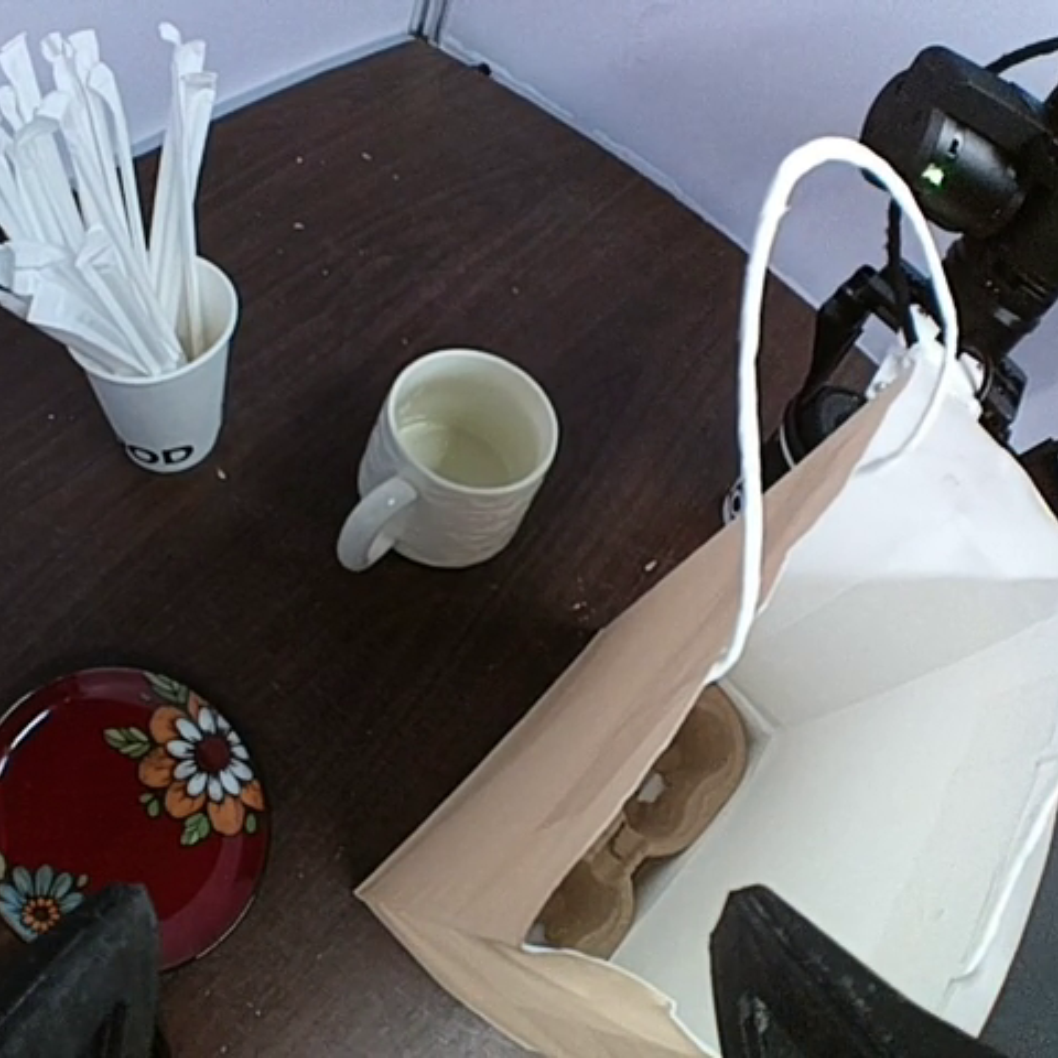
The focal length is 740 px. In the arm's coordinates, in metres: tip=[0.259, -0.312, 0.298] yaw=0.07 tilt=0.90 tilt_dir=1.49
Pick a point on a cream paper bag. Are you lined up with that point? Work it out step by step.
Cream paper bag: pixel (907, 673)
Where the gripper would land if lowered vertically: (329, 902)
Error right in the image ≈ 0.232 m
Error up in the image ≈ 0.082 m
Image right, in the arm's axes = (cos(yaw), sin(yaw)) = (cos(0.07), sin(0.07)) = (0.998, 0.070)
Image up, in the arm's axes = (-sin(yaw), cos(yaw)) = (-0.070, 0.998)
Move = error right × image right + error up × image up = 0.232 × (0.998, 0.070) + 0.082 × (-0.070, 0.998) = (0.226, 0.098) m
Target = tip + move = (0.259, -0.312) + (0.226, 0.098) = (0.485, -0.214) m
Distance to move = √(0.226² + 0.098²) = 0.246 m
Lined up (within 0.02 m)? 0.246 ≥ 0.02, so no
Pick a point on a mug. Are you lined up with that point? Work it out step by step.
Mug: pixel (461, 450)
Where the gripper would land if lowered vertically: (329, 902)
Error right in the image ≈ 0.064 m
Error up in the image ≈ 0.260 m
Image right, in the arm's axes = (cos(yaw), sin(yaw)) = (cos(0.07), sin(0.07)) = (0.998, 0.070)
Image up, in the arm's axes = (-sin(yaw), cos(yaw)) = (-0.070, 0.998)
Move = error right × image right + error up × image up = 0.064 × (0.998, 0.070) + 0.260 × (-0.070, 0.998) = (0.046, 0.264) m
Target = tip + move = (0.259, -0.312) + (0.046, 0.264) = (0.305, -0.048) m
Distance to move = √(0.046² + 0.264²) = 0.268 m
Lined up (within 0.02 m)? 0.268 ≥ 0.02, so no
